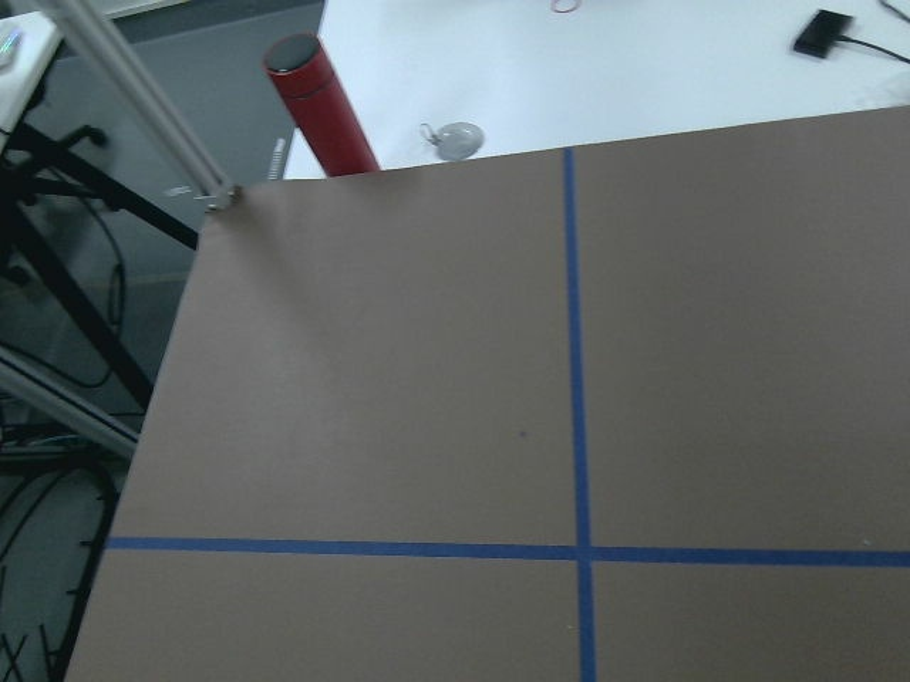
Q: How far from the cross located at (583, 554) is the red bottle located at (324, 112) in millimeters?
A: 479 mm
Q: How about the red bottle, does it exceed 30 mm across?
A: Yes
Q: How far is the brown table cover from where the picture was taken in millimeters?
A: 578 mm
